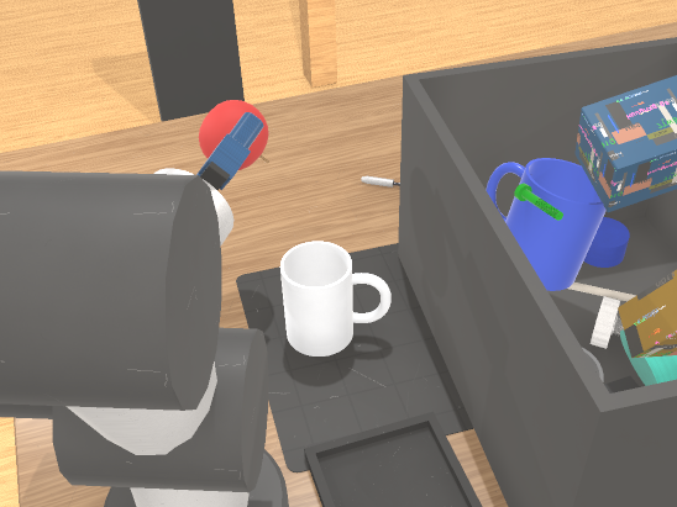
I need the actual distance from the surface at (193, 104) to the surface at (306, 221), not the on-screen one. Give it in cm. Leave out the unit.
157.9

what is distance of the surface at (6, 252) to the camera
Give it in cm. Leave out the unit.
34.5

Depth of the cylinder near (608, 244) from the viewer? Give it in cm. Leave out the unit.
87.0

When you look at this photo, can you tell me which of the two, the surface at (221, 329) or the mug near (547, 233), is positioned farther away from the camera that took it?
mug near (547, 233)

How far from the cylinder near (608, 244) is the surface at (345, 169)? Give it in cm. Leave out the unit.
33.5

Based on this photo, what's the distance between the mug near (547, 233) and the bolt near (535, 200)? Give it in cm. Leave out the unit.
4.0

distance from the surface at (221, 329) to the surface at (220, 133)? Give it in cm. Leave out the unit.
24.9

When you look at this photo, can you tell me which of the two, the bolt near (535, 200) or the surface at (306, 221), is positioned farther away from the camera that took it?
surface at (306, 221)

